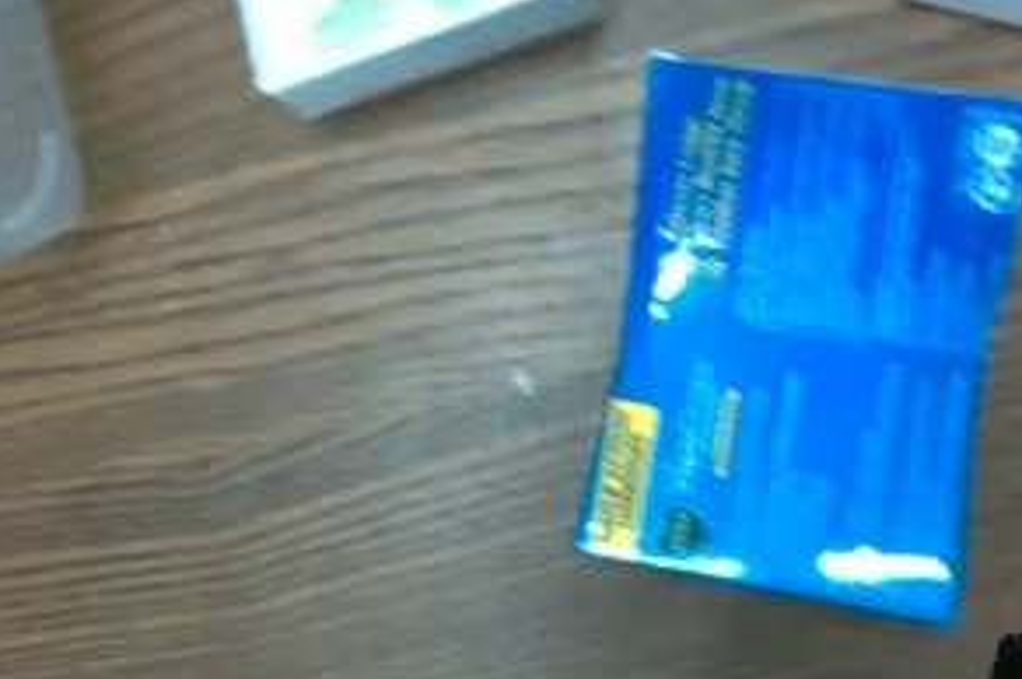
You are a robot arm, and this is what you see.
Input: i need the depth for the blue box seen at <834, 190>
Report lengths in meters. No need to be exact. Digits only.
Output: 0.24
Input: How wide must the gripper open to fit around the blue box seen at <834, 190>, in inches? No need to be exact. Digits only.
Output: 3
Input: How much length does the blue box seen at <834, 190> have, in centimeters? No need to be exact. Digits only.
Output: 11
